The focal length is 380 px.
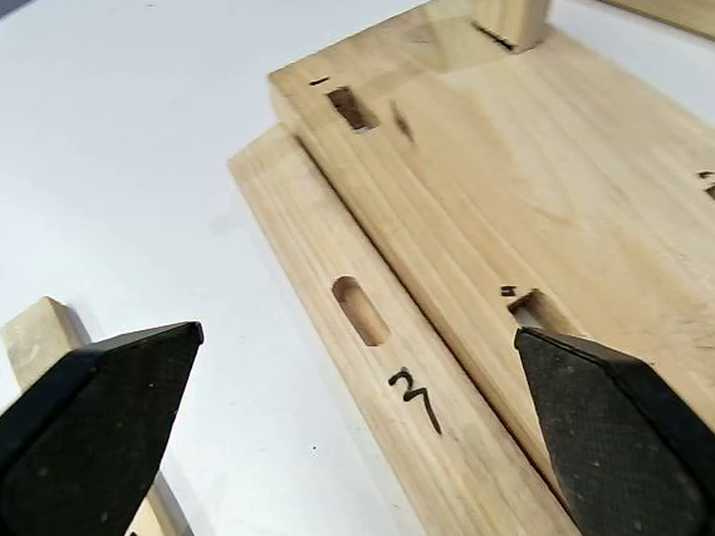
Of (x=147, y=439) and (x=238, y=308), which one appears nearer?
(x=147, y=439)

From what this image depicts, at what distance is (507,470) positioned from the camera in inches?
4.32

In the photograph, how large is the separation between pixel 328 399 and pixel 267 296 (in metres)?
0.056

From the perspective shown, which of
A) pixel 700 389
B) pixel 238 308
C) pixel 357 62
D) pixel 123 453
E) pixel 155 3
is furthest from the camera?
pixel 155 3

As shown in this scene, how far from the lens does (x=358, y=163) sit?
17.8 cm

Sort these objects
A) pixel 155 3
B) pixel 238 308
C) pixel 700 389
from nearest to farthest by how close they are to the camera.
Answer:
pixel 700 389
pixel 238 308
pixel 155 3

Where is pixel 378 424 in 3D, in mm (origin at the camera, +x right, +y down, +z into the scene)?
(7, 53, 123)

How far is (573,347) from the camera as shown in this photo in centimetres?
7.4

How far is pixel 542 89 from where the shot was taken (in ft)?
0.608

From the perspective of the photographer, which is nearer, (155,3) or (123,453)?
(123,453)

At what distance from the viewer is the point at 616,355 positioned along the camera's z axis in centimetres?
6.6

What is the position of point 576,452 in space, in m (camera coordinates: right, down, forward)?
(0.043, 0.036, 0.070)

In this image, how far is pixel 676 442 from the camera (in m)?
0.052

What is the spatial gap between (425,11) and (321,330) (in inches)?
7.52

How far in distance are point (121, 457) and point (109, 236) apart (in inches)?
6.37

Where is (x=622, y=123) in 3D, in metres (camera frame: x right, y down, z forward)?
(0.114, -0.062, 0.168)

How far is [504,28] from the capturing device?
20.2cm

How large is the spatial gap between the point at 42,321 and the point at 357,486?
15.5 centimetres

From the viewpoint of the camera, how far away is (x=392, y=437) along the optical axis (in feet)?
0.393

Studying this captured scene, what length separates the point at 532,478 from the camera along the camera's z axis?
10.8cm

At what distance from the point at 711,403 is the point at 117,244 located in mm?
249

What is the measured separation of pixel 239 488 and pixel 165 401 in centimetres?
6.8

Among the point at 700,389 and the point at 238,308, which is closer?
the point at 700,389
